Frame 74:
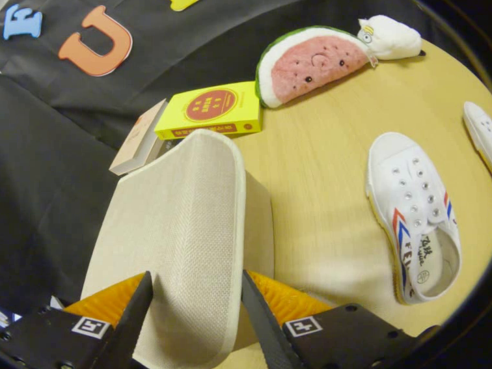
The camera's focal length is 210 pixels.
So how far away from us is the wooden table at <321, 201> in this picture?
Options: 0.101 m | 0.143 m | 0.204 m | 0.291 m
0.291 m
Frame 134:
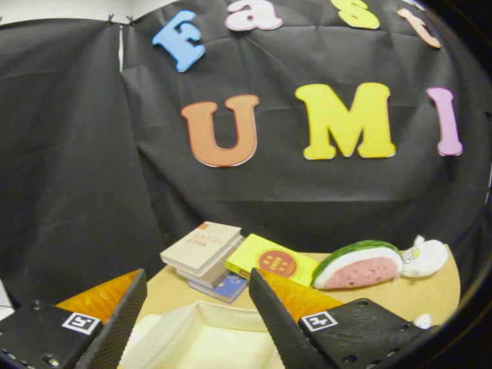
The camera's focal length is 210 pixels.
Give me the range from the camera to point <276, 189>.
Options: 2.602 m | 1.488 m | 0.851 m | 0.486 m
0.851 m
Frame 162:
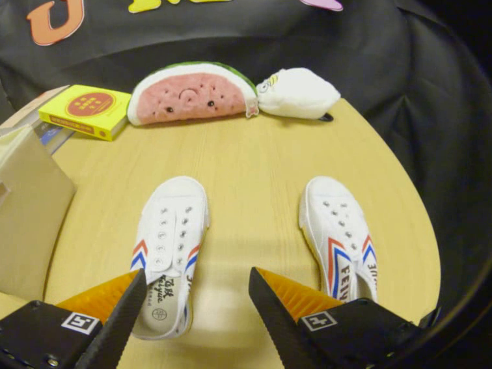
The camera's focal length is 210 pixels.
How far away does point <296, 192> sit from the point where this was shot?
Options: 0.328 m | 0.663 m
0.328 m
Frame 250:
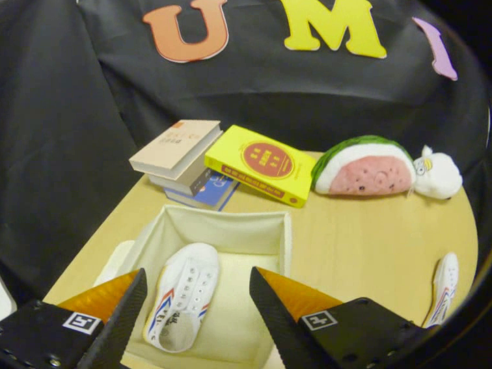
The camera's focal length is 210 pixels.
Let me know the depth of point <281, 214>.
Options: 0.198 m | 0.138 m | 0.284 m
0.284 m
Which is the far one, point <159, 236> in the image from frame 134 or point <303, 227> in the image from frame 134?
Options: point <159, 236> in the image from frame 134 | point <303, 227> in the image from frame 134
point <159, 236> in the image from frame 134
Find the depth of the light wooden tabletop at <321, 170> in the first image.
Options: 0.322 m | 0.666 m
0.322 m
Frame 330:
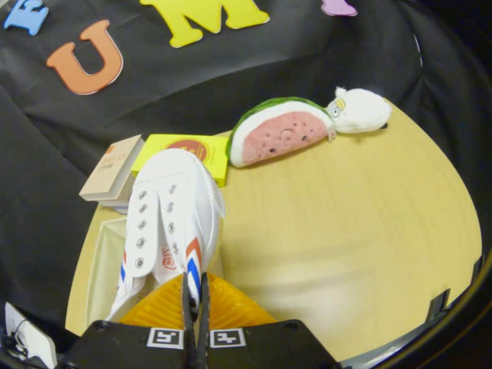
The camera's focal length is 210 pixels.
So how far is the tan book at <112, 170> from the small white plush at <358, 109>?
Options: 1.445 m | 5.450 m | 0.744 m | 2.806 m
0.744 m
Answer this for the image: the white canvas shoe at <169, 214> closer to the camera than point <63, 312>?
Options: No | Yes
Yes
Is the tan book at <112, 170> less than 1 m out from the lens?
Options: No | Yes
Yes
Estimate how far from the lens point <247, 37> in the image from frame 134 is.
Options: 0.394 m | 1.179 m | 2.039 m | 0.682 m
0.682 m
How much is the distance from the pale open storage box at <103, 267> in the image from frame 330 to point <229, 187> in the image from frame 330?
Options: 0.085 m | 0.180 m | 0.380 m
0.380 m
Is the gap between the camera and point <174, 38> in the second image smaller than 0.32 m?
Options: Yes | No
No
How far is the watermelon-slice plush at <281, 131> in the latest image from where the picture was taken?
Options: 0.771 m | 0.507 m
0.507 m
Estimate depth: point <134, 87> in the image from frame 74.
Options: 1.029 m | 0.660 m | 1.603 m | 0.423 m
0.660 m
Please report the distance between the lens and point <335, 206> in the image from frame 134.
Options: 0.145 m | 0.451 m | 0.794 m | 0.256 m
0.794 m
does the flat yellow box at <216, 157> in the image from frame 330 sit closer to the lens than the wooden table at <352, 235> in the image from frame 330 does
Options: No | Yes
No
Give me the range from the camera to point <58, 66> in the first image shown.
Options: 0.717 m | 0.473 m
0.473 m
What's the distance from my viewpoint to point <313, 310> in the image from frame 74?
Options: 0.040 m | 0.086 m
0.086 m
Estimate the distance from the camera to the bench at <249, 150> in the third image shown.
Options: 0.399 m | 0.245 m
0.399 m
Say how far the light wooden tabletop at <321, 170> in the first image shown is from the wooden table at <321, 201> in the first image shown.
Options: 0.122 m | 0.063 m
0.063 m
